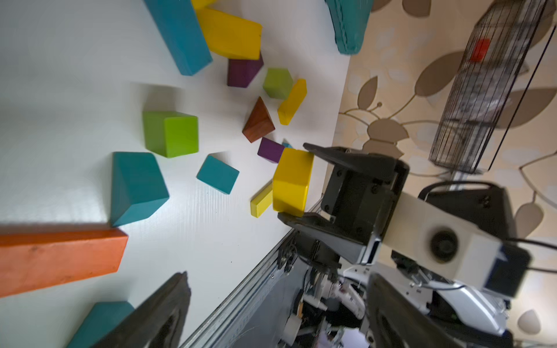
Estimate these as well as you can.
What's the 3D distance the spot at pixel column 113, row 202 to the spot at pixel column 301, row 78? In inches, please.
roughly 13.1 inches

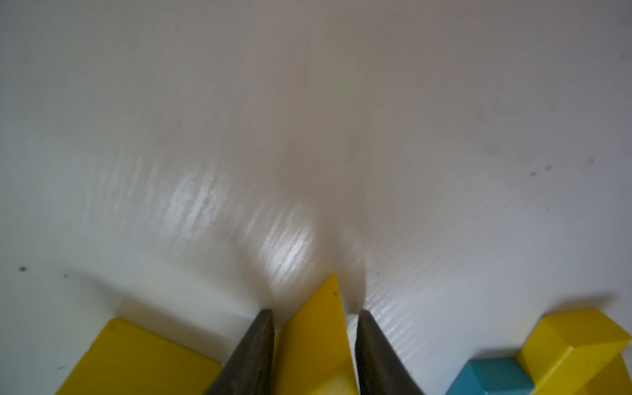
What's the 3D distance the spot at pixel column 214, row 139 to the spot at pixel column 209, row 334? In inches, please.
roughly 3.3 inches

